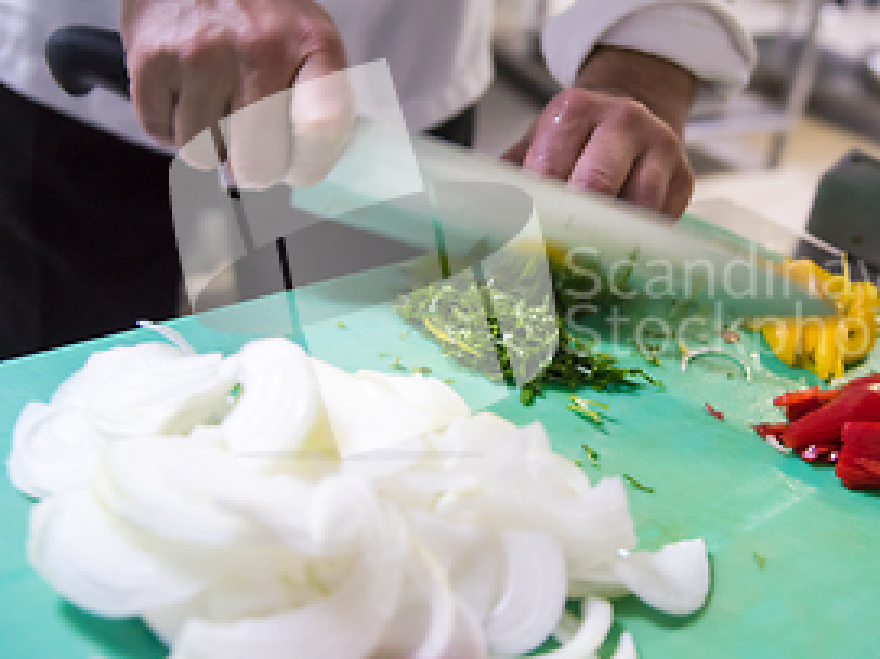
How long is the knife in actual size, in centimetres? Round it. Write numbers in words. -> Thirty-seven centimetres.
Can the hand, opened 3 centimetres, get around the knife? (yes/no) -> No.
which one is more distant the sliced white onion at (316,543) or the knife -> The knife.
